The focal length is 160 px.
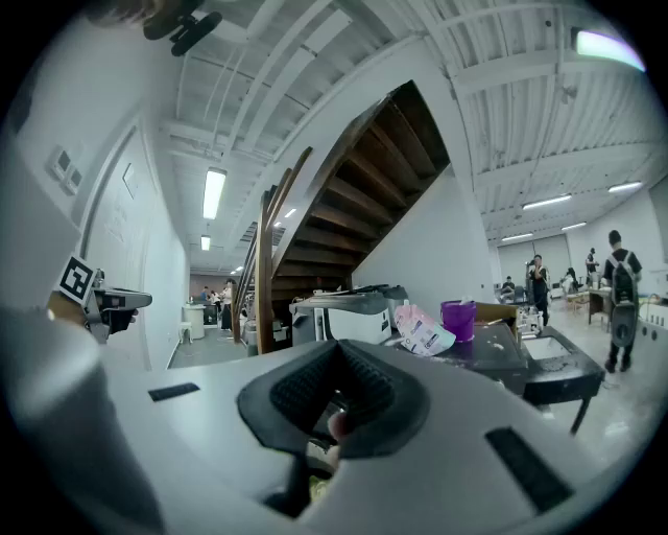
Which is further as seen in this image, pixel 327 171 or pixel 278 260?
pixel 278 260

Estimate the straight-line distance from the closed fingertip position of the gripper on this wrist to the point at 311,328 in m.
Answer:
0.98

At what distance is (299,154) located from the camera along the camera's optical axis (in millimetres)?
1267

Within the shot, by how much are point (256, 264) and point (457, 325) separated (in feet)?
6.11

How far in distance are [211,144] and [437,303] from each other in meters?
2.79

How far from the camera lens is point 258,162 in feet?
5.12

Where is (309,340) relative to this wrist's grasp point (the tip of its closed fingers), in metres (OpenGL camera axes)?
(-0.195, -0.464, -0.891)

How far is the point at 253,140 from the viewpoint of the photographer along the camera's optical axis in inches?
39.78

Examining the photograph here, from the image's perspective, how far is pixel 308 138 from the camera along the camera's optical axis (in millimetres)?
1103

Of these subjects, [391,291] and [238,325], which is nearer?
[391,291]

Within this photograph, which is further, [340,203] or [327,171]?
[340,203]

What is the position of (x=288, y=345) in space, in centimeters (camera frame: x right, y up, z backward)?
(-69.1, -111.0, -195.3)

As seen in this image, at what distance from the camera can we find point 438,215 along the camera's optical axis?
5.478 ft

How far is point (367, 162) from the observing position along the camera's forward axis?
1.24 metres

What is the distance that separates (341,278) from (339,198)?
1.41 m

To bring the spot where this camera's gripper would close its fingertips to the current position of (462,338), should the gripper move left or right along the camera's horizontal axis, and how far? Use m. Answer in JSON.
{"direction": "right", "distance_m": 0.554}

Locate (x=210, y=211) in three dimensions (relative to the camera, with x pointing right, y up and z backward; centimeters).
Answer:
(-181.6, 74.2, -178.7)

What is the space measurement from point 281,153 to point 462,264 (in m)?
2.21

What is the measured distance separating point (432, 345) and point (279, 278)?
179.8cm

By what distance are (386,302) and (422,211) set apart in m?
1.35

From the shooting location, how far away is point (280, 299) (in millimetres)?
2060

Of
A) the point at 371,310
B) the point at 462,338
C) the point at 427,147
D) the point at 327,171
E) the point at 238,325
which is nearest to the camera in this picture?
the point at 462,338

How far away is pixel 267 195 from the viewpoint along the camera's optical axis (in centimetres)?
178.4

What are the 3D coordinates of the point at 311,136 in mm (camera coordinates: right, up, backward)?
(-229, 1062, -1083)

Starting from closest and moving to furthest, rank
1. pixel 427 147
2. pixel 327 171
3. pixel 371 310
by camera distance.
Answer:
pixel 371 310 < pixel 327 171 < pixel 427 147

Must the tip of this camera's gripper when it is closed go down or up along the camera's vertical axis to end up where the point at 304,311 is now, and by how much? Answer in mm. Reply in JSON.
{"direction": "down", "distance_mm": 281}

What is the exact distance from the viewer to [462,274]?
1501mm
